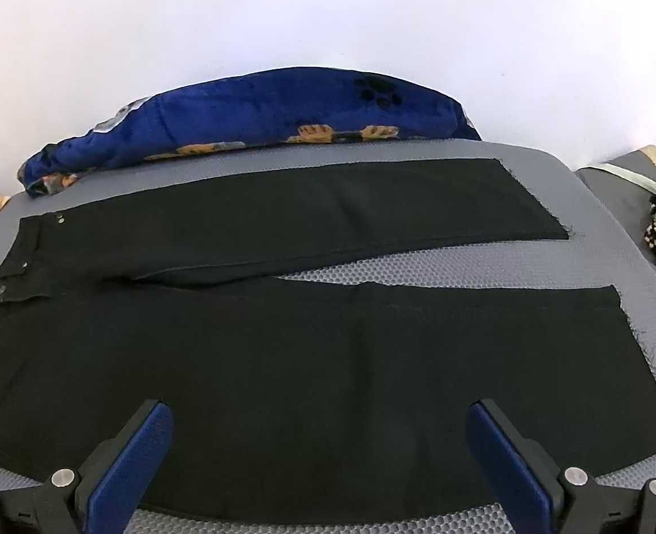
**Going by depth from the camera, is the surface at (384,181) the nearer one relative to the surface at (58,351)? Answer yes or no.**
No

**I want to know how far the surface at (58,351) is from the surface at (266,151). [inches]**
15 inches

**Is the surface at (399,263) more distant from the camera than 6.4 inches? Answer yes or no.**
Yes

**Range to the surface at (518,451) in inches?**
3 inches

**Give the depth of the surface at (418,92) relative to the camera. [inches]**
19 inches

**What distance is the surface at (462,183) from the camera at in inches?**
17 inches

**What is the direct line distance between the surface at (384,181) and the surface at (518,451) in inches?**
15 inches

